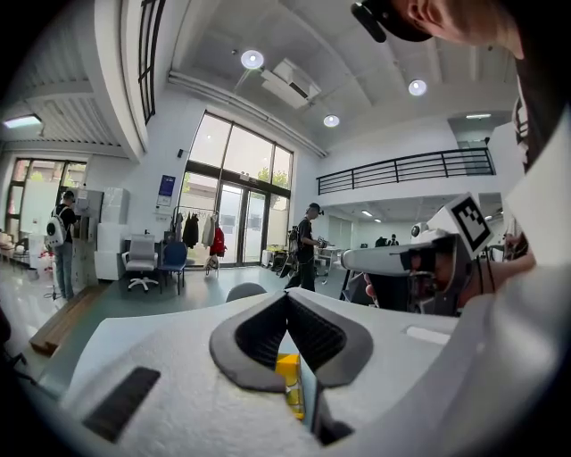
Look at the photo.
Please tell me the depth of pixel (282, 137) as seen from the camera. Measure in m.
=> 4.51
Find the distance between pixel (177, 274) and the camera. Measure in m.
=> 2.44
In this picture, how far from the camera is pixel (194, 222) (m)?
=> 2.72
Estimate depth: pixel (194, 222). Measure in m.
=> 2.71
